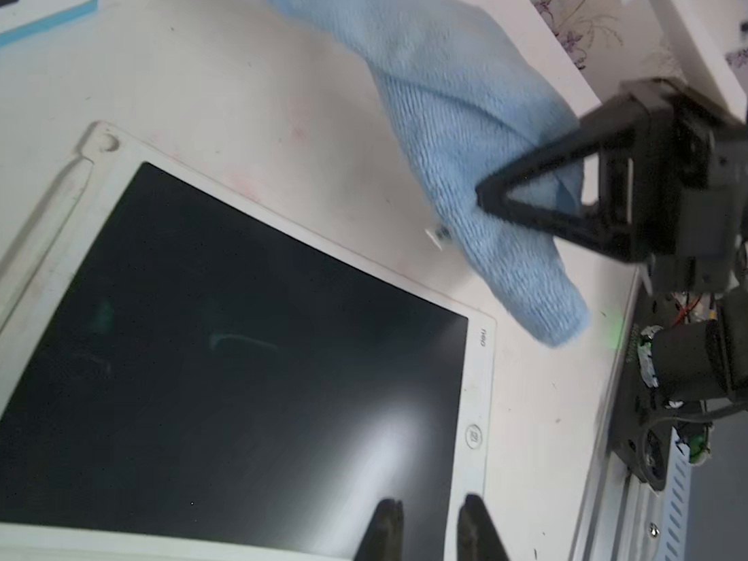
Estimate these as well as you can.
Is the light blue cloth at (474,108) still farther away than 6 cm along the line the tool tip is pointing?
Yes

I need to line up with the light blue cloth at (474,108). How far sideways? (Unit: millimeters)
19 right

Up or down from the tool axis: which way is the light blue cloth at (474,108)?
up

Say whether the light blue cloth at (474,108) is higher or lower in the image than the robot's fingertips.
Higher

